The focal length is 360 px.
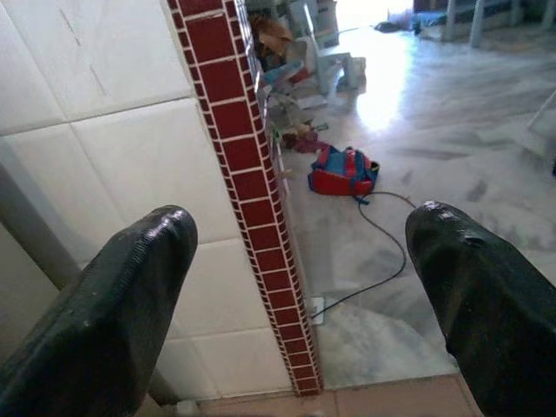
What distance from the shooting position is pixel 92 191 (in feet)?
1.615

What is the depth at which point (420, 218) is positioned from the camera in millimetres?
95

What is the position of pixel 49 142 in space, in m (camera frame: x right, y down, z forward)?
(-0.292, -0.081, 0.449)

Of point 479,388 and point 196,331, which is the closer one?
point 479,388

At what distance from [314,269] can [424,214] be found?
101.0 cm

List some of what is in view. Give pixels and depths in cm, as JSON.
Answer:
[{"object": "white wall tiles", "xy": [103, 109], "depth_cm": 42.7}]

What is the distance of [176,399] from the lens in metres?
0.811

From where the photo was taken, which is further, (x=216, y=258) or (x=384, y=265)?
(x=384, y=265)

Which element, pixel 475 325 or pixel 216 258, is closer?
pixel 475 325

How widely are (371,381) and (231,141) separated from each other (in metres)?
0.646

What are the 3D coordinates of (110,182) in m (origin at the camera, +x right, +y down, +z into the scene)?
(-0.231, -0.032, 0.486)

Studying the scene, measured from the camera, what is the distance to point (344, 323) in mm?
917

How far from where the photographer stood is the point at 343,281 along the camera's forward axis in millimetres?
1027

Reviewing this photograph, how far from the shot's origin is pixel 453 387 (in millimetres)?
754

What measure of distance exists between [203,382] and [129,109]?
618mm

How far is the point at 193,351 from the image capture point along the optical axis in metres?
0.708

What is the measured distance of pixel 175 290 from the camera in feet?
0.291

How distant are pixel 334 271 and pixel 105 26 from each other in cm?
86.3
